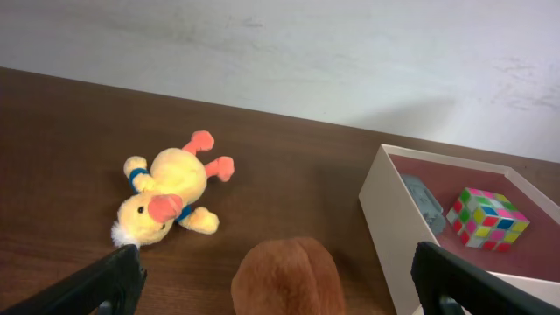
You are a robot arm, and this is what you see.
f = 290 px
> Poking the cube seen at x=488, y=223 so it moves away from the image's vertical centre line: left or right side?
left
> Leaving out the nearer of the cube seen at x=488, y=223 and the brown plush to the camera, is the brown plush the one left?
no
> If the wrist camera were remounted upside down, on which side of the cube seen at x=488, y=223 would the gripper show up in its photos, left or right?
right
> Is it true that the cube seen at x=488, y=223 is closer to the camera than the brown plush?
no
